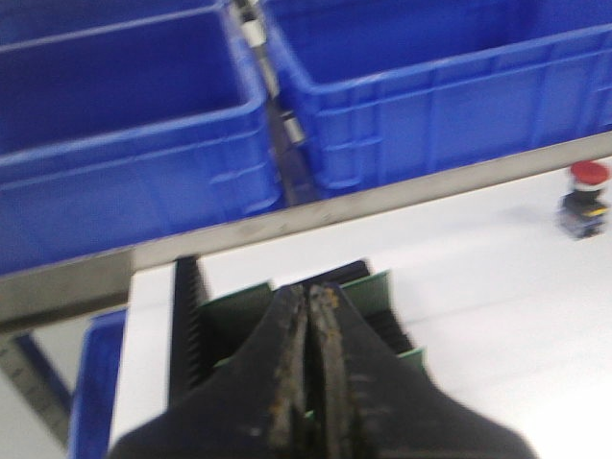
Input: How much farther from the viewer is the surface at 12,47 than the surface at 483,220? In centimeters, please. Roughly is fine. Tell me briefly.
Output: That's about 11 cm.
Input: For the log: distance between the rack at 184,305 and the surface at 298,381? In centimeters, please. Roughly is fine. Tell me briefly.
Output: Estimated: 29 cm.
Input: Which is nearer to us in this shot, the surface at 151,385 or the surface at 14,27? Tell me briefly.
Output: Going with the surface at 151,385.
